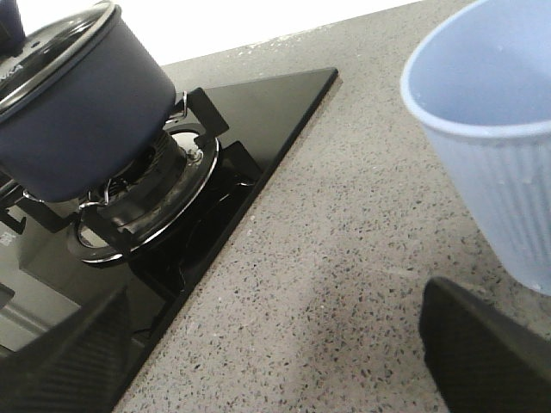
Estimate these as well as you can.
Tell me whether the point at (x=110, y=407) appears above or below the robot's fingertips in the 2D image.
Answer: Below
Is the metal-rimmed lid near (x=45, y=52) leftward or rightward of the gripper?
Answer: left
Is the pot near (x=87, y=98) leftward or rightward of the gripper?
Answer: left
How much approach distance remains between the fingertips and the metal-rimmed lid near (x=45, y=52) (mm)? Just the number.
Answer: 221
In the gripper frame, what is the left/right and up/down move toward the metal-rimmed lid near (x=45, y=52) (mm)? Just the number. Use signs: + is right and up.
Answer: (-162, 62)
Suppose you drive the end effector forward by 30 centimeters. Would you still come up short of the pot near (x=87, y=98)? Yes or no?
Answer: No
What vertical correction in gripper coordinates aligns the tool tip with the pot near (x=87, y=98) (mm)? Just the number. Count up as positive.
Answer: 32
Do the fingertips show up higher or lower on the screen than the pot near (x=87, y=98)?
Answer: Lower
